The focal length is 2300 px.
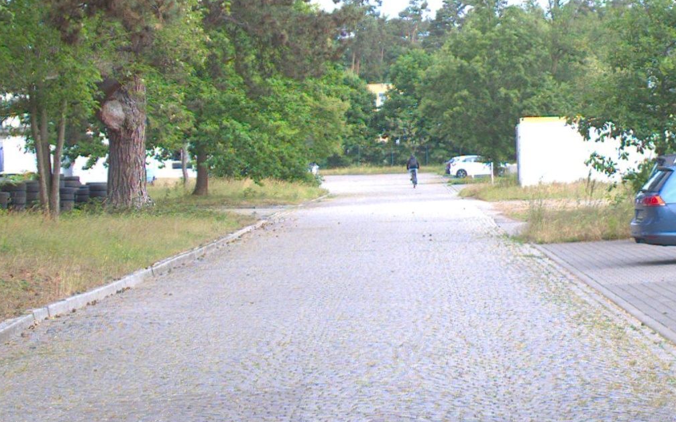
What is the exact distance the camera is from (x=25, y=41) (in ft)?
136

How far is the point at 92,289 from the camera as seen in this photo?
27192mm

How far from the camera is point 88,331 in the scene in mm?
22137

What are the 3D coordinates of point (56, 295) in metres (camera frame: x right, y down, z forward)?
(-3.09, 0.92, 25.37)

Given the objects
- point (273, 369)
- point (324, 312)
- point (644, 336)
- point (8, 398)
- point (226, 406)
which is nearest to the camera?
point (226, 406)

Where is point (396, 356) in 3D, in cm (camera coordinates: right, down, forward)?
(46, 113, 1798)

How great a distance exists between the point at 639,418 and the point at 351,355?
4.74m

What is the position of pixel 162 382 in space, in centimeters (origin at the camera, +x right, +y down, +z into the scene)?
(-125, 122, 1645)

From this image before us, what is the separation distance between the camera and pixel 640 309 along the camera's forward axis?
24.7 metres

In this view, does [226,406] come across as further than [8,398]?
No

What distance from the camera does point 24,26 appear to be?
135 feet

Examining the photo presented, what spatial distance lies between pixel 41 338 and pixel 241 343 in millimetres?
3060

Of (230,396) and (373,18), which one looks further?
(373,18)

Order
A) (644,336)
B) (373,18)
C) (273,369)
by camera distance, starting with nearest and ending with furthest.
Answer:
1. (273,369)
2. (644,336)
3. (373,18)

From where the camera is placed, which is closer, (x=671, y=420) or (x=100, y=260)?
(x=671, y=420)

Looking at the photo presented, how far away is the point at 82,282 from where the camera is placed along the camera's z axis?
28.0 meters

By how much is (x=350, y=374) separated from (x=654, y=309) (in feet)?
27.8

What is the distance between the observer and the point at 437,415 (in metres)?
13.7

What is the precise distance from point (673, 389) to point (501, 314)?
720cm

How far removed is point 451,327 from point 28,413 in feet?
22.5

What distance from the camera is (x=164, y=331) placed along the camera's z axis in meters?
21.9

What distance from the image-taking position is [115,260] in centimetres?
3197

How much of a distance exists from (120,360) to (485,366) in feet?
10.3
